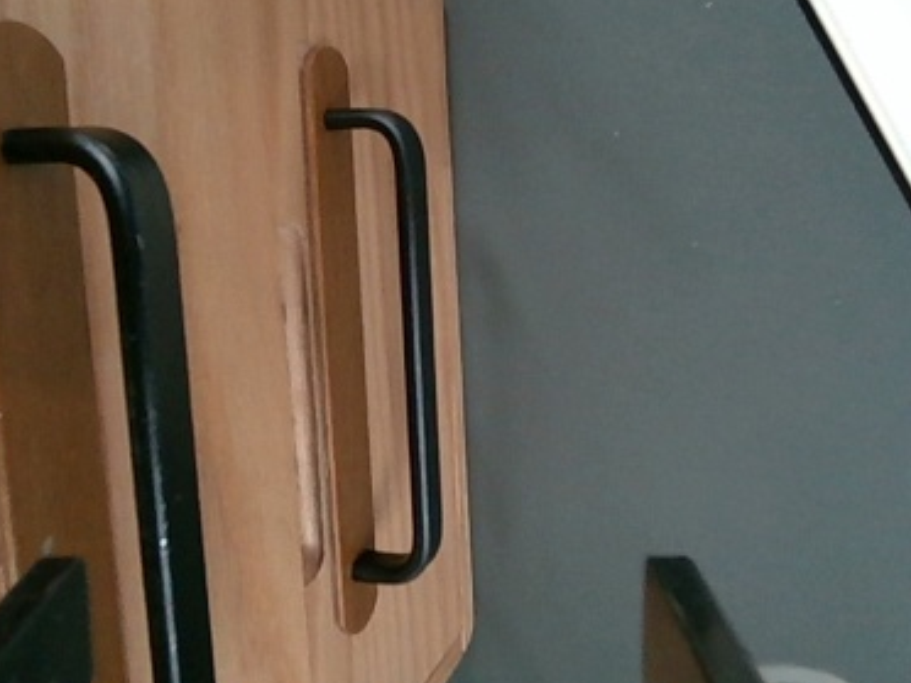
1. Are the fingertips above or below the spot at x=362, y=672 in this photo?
Above.
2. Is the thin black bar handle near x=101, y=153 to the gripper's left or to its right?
Left.
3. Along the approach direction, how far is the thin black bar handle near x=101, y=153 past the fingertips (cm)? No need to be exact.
Approx. 3 centimetres.
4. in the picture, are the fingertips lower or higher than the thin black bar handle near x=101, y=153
Lower.
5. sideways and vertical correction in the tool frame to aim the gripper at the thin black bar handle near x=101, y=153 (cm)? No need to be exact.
5 centimetres to the left / 7 centimetres up.
